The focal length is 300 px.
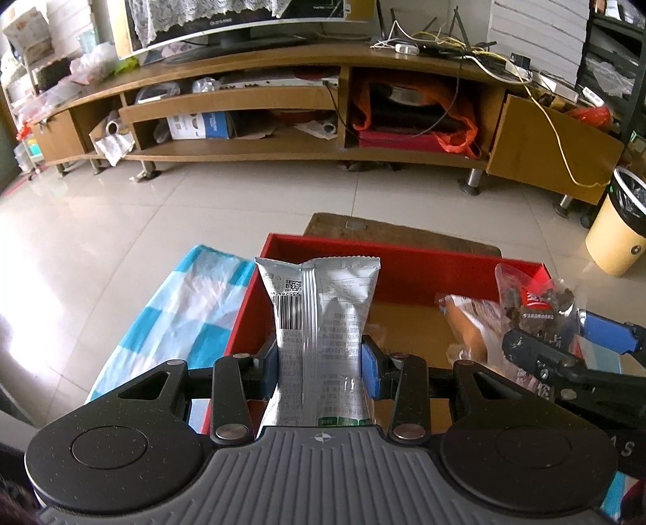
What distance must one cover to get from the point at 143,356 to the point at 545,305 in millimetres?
335

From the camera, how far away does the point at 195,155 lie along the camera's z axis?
0.80 m

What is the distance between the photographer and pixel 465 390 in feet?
0.25

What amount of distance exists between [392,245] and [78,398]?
27.35 inches

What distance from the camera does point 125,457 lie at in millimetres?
44

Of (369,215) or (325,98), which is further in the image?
(369,215)

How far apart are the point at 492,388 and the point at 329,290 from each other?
9.1cm

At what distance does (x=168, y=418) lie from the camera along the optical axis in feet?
0.20

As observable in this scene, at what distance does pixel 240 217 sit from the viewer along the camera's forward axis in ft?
2.58

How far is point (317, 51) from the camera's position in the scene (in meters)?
0.60

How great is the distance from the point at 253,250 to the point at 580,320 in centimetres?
66.9

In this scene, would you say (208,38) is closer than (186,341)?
No

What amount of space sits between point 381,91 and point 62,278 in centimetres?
108.4

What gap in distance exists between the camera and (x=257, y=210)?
0.80m

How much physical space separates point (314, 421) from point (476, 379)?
2.77 inches

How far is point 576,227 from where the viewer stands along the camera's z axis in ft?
2.50

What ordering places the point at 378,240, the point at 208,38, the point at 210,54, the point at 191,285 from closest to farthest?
the point at 191,285 → the point at 378,240 → the point at 210,54 → the point at 208,38

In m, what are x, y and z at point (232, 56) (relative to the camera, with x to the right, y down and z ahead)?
(-0.245, -0.595, 0.647)

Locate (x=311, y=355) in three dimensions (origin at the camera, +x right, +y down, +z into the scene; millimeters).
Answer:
(-5, 37, 133)

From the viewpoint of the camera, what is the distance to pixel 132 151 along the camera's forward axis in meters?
0.85

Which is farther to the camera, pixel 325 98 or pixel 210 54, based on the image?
pixel 210 54

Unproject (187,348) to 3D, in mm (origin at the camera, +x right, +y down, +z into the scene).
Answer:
(-127, 71, 261)

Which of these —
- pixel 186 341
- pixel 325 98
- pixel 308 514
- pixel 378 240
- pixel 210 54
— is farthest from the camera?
pixel 210 54
